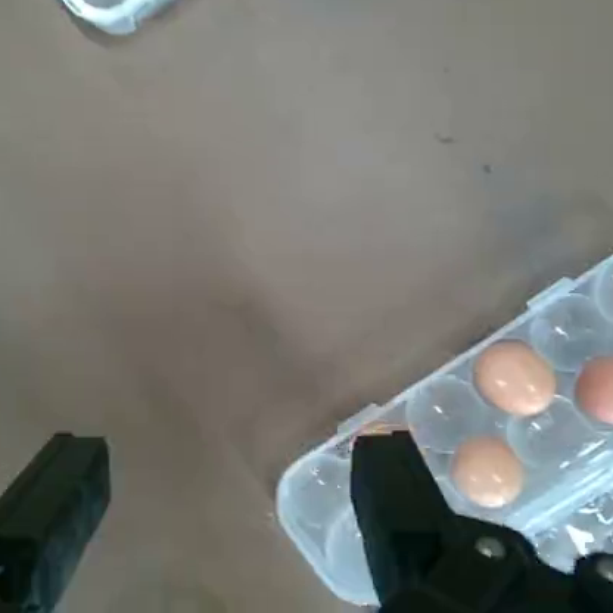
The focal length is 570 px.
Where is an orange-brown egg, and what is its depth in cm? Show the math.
Position in the image: (488, 476)
Edge pixels: (464, 495), (510, 449)
Apparent span = √((510 − 464)² + (495 − 449)²) = 65 px
True span ≈ 4.1 cm
Depth = focal length × true span ÷ apparent span = 570 × 4.1 ÷ 65 = 36.0 cm
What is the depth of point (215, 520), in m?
0.409
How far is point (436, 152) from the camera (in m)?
0.377
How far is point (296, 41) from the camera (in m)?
0.372
